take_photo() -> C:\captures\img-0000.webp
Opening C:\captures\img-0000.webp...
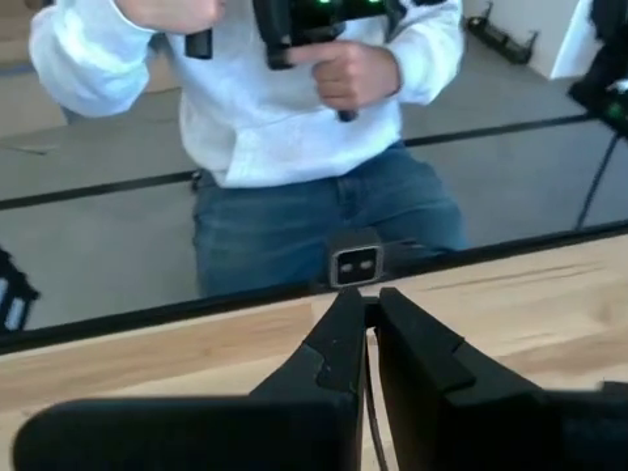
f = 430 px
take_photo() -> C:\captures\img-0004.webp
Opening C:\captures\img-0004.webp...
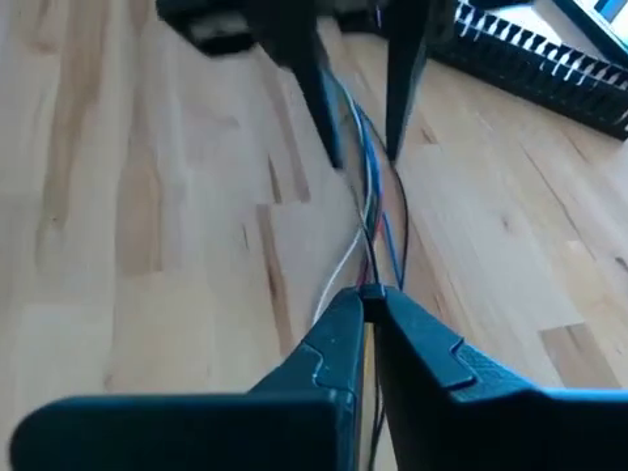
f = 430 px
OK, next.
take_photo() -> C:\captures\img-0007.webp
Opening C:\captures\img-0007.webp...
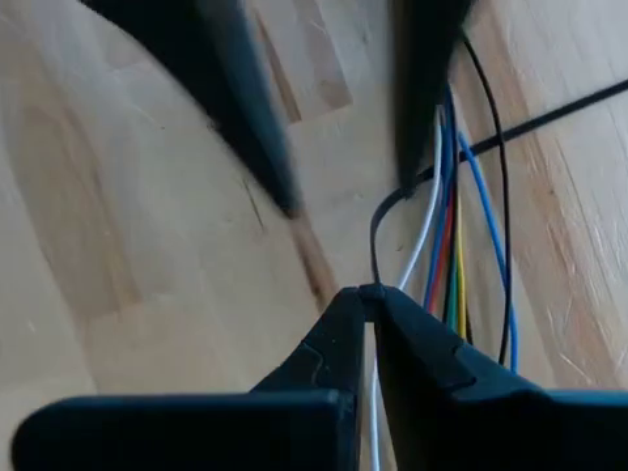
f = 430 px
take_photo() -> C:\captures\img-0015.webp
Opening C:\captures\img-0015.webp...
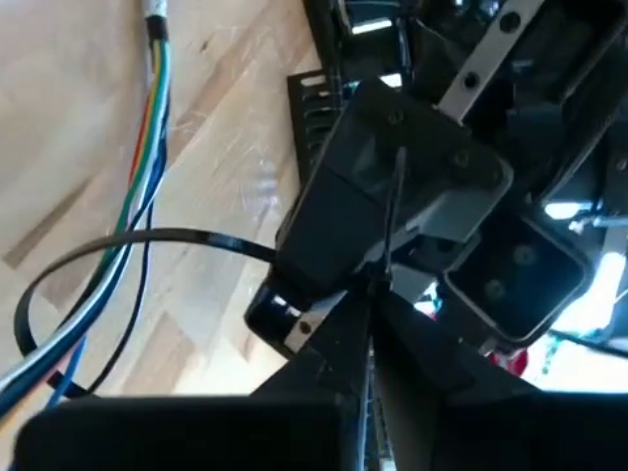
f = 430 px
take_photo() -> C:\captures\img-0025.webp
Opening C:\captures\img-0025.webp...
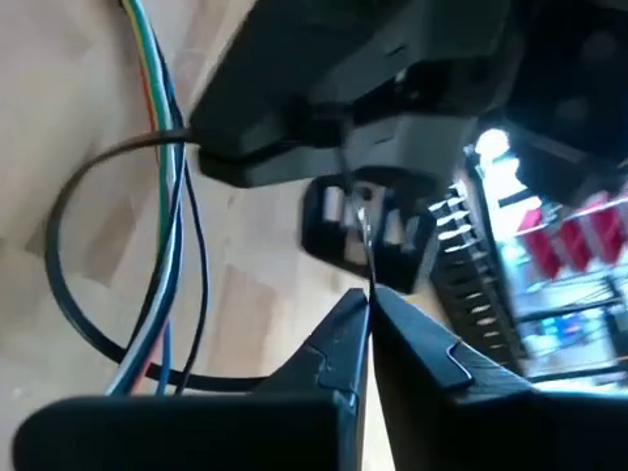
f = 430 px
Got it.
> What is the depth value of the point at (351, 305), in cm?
about 9.1 centimetres
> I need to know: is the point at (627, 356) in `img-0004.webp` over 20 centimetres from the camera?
yes
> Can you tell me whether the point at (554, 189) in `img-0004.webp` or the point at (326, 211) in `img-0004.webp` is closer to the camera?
the point at (326, 211) in `img-0004.webp`
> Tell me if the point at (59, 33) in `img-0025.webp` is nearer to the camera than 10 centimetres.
no
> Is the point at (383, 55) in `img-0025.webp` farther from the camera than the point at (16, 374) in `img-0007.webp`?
no
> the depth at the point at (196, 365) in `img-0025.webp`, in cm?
about 16.3 centimetres
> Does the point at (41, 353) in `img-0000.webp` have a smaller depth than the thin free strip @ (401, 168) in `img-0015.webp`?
no
